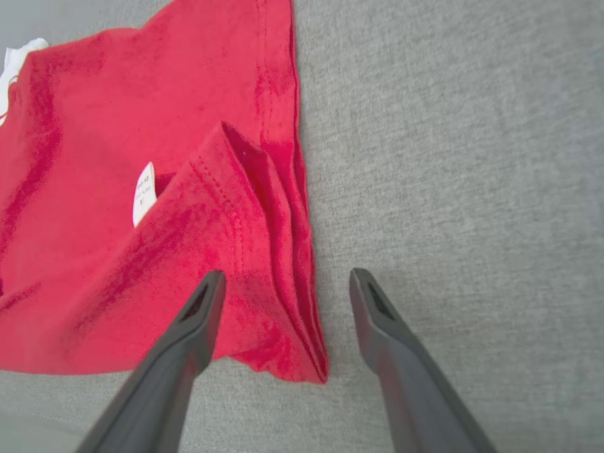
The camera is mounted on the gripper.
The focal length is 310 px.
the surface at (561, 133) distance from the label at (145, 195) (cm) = 15.9
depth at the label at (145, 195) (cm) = 14.4
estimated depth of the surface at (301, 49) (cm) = 14.1
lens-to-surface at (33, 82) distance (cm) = 19.9
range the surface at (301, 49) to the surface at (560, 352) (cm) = 14.4
